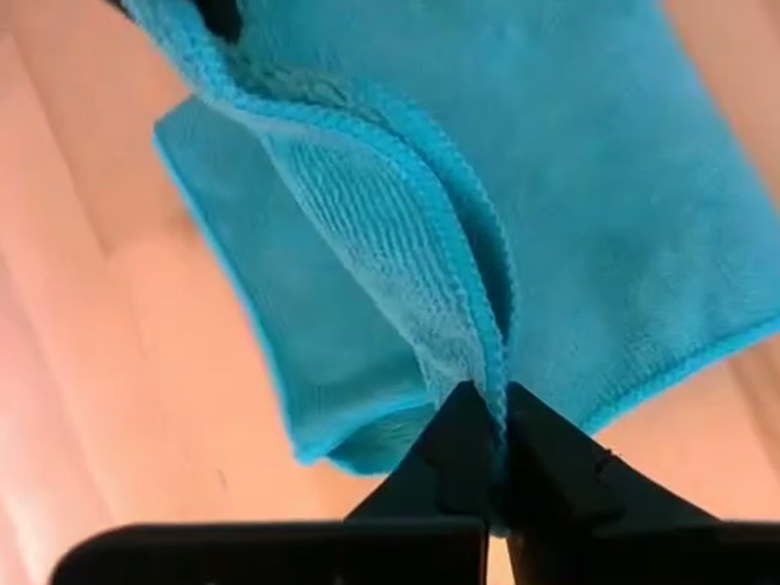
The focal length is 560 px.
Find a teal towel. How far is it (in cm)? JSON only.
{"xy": [558, 178], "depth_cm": 16.8}
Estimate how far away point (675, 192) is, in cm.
16.1
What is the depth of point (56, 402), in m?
0.223
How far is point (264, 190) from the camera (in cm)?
18.8
